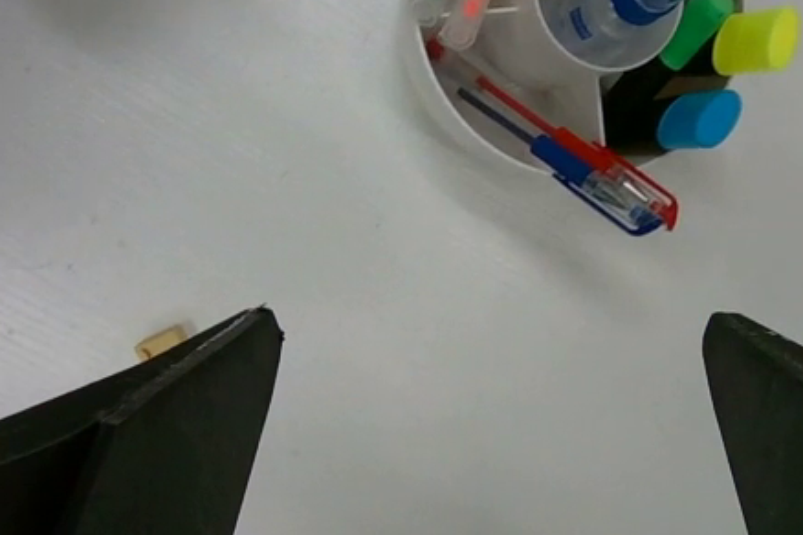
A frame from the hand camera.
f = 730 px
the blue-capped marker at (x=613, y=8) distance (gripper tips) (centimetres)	17.5
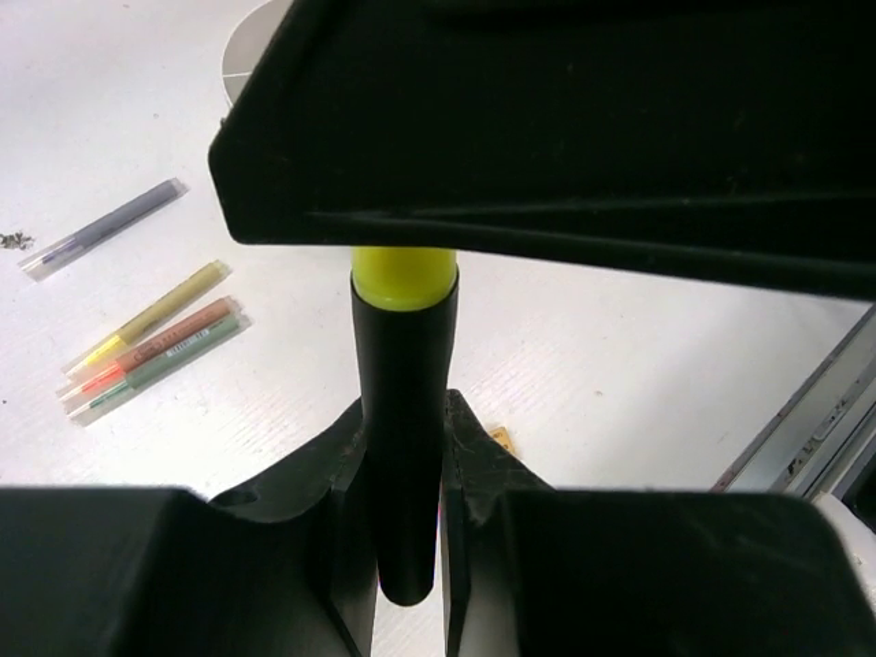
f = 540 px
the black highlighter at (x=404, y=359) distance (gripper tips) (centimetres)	6.3
